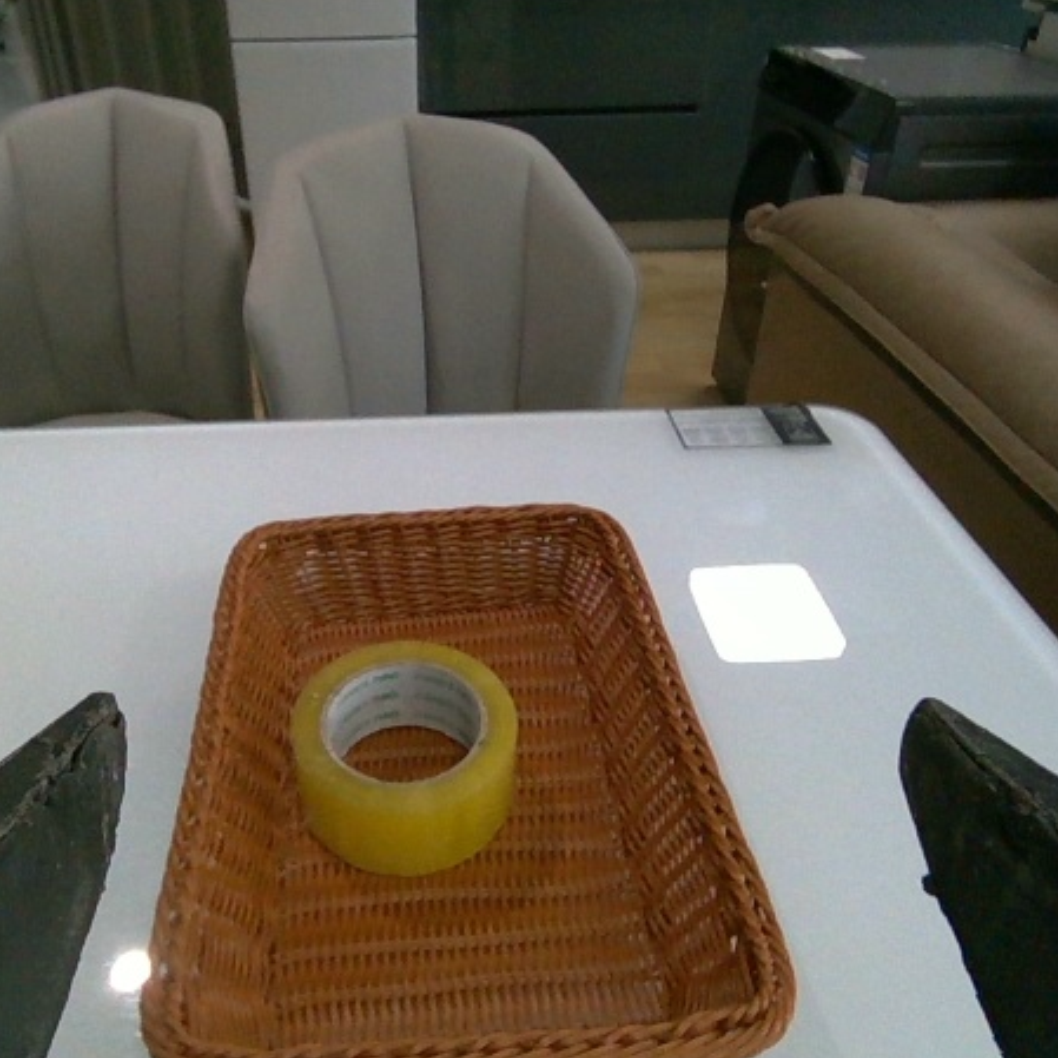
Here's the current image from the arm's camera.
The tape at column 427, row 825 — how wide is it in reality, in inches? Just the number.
4.1
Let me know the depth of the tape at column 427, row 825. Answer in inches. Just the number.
16.9
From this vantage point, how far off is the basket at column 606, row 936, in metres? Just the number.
0.425
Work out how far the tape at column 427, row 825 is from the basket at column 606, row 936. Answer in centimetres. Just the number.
9.6
